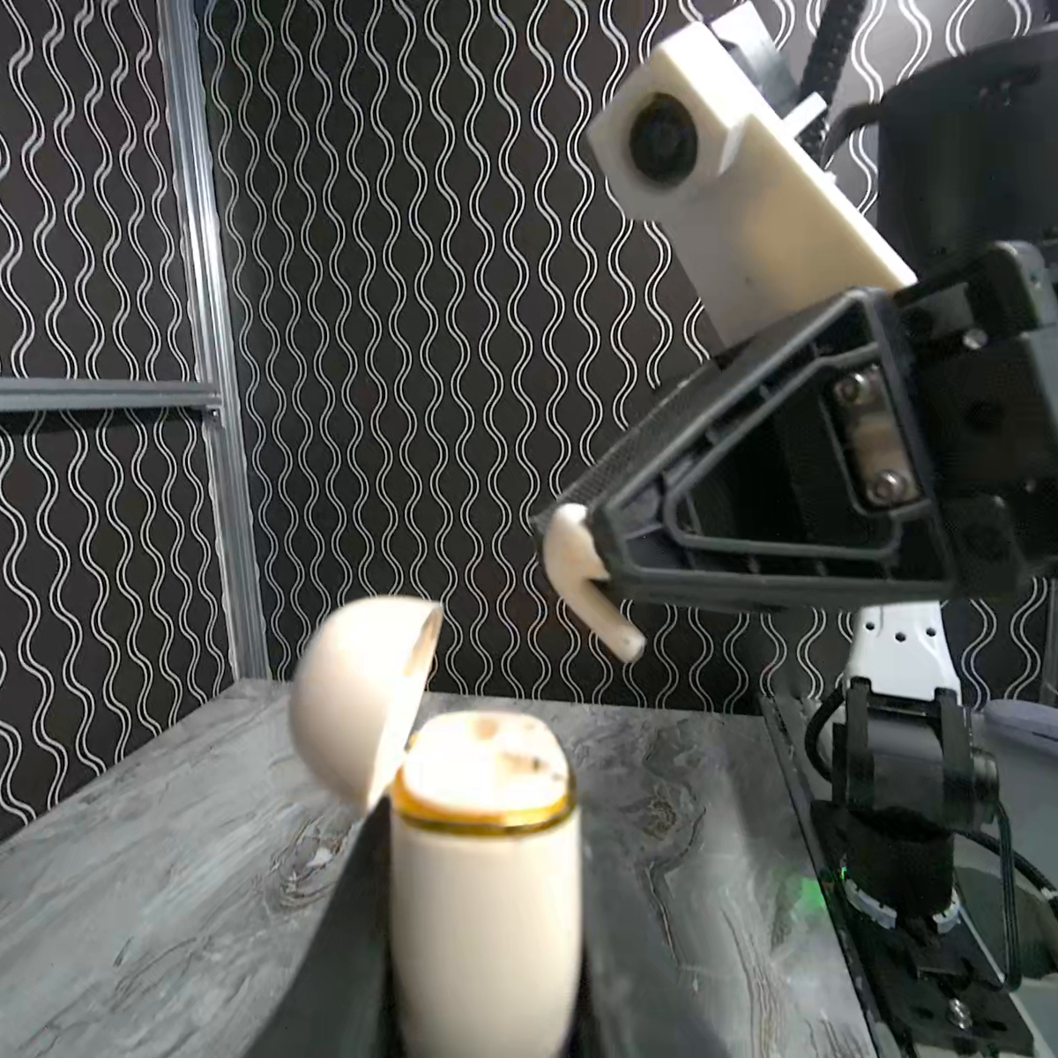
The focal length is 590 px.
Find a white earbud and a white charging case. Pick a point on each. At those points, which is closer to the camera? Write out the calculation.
White earbud: at (579, 570), depth ≈ 11.6 cm
White charging case: at (487, 897), depth ≈ 6.1 cm
Depths: 6.1 < 11.6
Answer: white charging case
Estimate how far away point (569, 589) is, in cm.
12.1
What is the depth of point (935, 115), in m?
0.18
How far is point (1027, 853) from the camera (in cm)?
45.8
